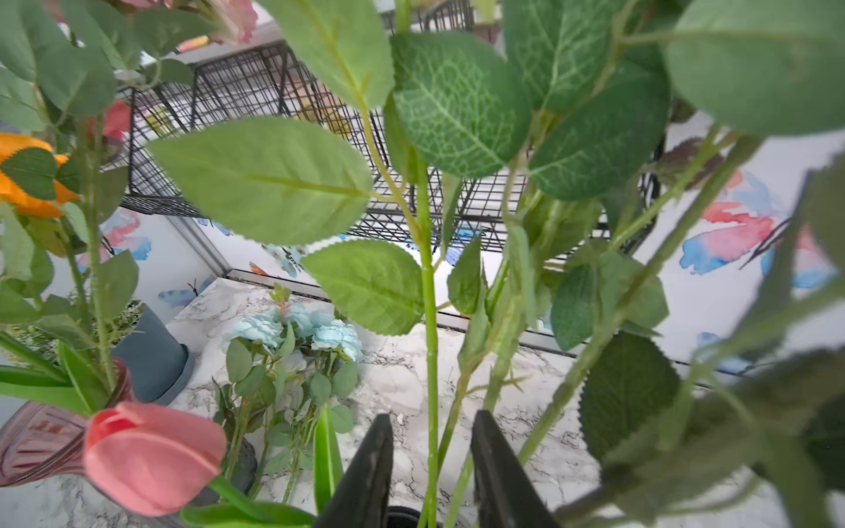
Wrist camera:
The fingertips would draw even with the pale blue-tinged rose at (339, 334) after a forward move of 286 mm.
